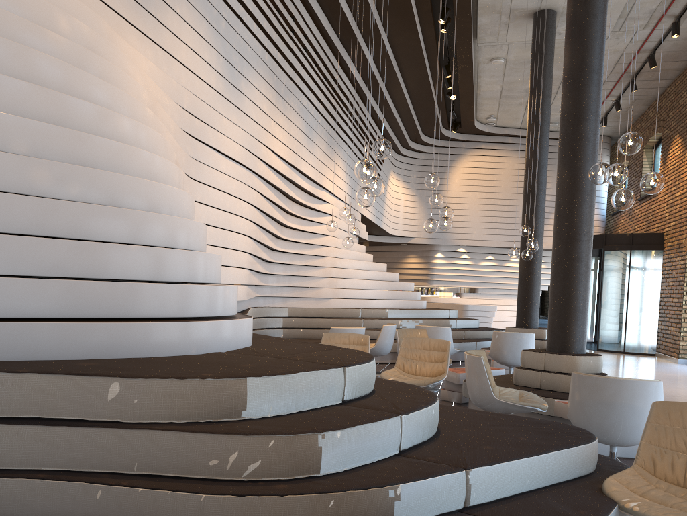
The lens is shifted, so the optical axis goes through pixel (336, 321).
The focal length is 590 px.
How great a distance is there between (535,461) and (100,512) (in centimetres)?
183

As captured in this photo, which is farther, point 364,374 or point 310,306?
point 310,306

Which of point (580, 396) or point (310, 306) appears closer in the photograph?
point (580, 396)

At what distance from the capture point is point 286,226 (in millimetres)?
8960

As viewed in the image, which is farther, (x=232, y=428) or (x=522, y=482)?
(x=522, y=482)

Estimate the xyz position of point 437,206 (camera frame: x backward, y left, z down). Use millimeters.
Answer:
(-6864, -1166, -1338)

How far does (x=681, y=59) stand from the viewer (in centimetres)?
1197

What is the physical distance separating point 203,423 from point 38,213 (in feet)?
4.09

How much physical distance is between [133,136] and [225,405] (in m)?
1.84

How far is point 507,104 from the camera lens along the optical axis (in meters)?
15.2

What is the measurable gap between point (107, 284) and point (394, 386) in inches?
61.9

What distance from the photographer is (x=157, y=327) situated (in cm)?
273

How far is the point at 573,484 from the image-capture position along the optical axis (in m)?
2.84

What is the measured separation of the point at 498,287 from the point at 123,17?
16.6 m

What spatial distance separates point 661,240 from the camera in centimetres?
1328

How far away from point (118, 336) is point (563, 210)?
466cm

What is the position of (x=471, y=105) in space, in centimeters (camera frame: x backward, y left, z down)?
(-1479, -338, -542)

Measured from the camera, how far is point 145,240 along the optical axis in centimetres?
301

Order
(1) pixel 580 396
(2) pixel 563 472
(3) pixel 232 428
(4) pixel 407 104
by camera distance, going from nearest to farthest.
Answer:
(3) pixel 232 428
(2) pixel 563 472
(1) pixel 580 396
(4) pixel 407 104

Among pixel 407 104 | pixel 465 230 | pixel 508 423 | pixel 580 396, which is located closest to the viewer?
pixel 508 423

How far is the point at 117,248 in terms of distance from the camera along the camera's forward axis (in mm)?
2816

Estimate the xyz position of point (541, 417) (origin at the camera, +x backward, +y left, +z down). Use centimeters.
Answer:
(-552, -191, 89)

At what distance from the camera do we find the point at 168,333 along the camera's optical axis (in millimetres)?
2770
